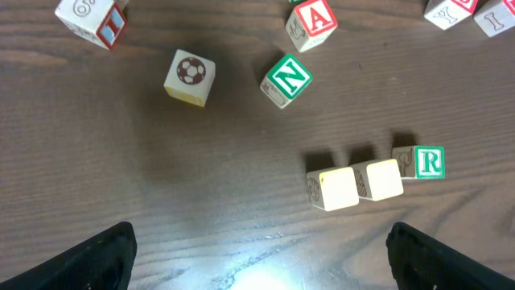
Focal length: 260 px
- Is the cube @ (190, 77) leftward or rightward of the gripper? Tell me briefly.
- The cube @ (190, 77)? left.
- In the approach direction, what's the distance between the fingertips and the cube @ (190, 77)? Answer in a sentence.
- It's 4.9 inches.
- by how far is the cube @ (190, 77) above or below the gripper axis in the wrist cam image
Tell me briefly.
- Estimate: 1.3 inches up.
